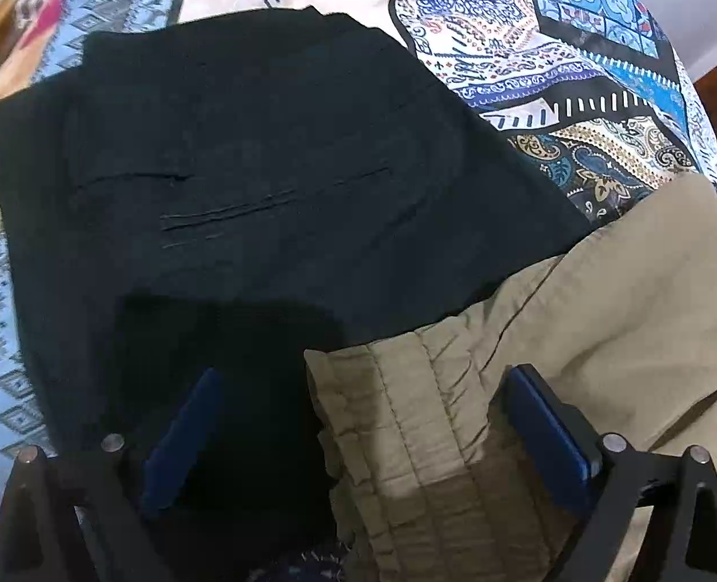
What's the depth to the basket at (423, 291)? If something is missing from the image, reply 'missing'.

missing

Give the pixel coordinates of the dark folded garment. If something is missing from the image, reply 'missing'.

(246, 177)

